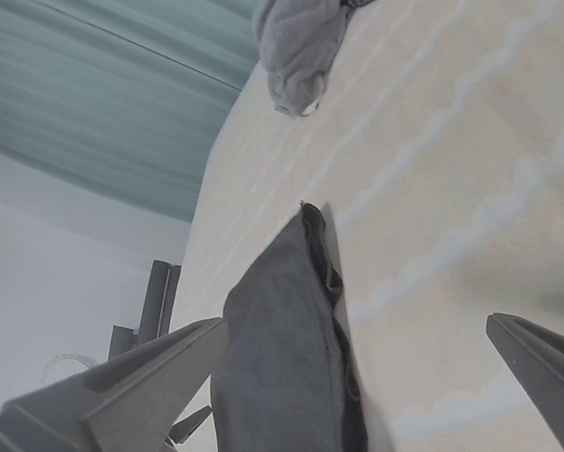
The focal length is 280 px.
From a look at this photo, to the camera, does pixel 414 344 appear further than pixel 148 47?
No

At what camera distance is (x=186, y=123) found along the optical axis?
1.915 meters

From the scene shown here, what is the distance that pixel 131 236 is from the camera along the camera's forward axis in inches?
101.08

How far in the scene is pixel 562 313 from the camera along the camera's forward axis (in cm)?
7.5

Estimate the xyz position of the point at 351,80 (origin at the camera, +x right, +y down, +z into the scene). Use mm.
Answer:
(74, -163, 288)

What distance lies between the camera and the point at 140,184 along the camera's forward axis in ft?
8.133

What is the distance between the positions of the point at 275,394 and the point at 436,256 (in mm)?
190

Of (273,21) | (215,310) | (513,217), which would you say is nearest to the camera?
(513,217)

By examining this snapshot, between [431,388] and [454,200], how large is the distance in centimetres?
10.0

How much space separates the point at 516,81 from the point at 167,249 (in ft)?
9.392

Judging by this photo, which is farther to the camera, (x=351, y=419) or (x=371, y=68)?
(x=371, y=68)

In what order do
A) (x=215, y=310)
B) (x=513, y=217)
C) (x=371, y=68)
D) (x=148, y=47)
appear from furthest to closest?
(x=148, y=47)
(x=215, y=310)
(x=371, y=68)
(x=513, y=217)

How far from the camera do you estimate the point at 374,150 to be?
0.703 feet

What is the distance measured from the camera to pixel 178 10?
126.5cm

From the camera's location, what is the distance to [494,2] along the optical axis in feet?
0.393

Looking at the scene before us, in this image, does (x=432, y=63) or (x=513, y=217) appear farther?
(x=432, y=63)

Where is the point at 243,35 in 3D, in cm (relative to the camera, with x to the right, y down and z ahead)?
(-25.6, -101.8, 137.3)

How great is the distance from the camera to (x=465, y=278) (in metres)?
0.121

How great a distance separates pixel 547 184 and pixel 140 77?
2053mm

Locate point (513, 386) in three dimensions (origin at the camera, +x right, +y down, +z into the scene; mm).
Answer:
(89, 71, 86)

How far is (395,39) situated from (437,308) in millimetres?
244

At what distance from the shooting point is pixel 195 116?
1860 millimetres

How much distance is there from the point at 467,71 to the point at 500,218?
10.2 cm
